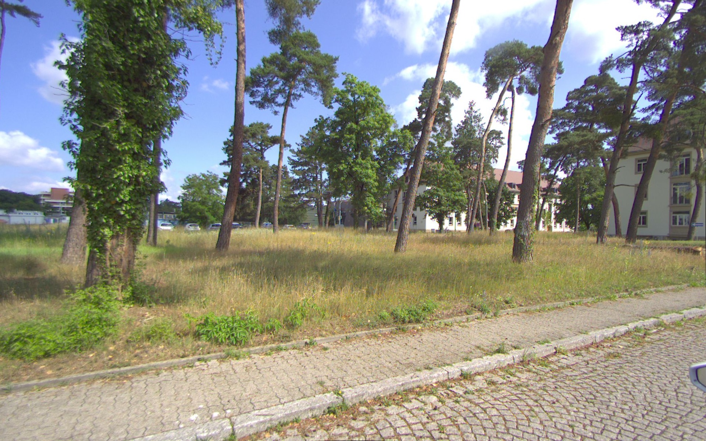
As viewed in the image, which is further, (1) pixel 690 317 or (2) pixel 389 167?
(2) pixel 389 167

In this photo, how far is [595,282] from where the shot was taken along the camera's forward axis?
27.8ft

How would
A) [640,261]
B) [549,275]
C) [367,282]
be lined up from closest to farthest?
[367,282], [549,275], [640,261]

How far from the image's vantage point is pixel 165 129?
532 centimetres

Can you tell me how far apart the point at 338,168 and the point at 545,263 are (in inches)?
1280

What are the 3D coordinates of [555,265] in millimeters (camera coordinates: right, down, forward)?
(5485, 1120, 9968)

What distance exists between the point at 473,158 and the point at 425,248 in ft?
172

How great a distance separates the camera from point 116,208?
500cm

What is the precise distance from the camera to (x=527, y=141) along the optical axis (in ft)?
35.4

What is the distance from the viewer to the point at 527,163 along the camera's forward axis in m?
10.7

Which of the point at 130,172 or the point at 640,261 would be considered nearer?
the point at 130,172

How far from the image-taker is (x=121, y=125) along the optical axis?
477 cm

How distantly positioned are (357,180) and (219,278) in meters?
39.0

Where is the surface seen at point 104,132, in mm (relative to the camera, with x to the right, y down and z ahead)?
(-3269, -1129, 4708)

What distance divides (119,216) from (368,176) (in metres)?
36.5

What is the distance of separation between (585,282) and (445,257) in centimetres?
338

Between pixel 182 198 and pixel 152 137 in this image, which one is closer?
pixel 152 137

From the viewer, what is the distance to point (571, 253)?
12521mm

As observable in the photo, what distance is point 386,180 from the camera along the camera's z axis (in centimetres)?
4316

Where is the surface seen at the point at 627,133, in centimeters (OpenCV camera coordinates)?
(1389, -442, 1850)

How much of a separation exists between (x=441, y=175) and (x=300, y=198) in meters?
32.3

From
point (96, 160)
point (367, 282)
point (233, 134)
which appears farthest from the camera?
point (233, 134)

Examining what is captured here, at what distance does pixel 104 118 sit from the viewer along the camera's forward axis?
4.68 meters
